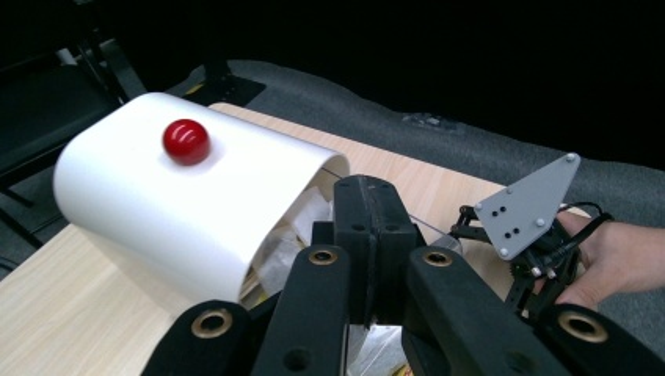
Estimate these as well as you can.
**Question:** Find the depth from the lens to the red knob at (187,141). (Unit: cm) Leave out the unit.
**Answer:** 18.8

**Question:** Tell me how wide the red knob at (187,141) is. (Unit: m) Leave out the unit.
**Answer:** 0.025

